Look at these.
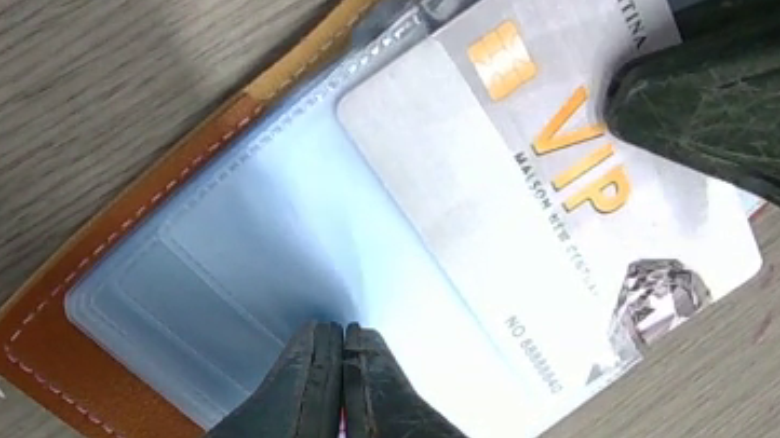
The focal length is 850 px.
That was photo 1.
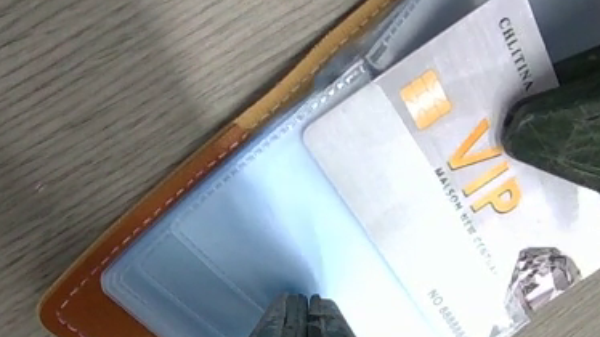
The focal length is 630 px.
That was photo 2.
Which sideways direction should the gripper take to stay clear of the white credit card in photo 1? left
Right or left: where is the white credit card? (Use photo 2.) right
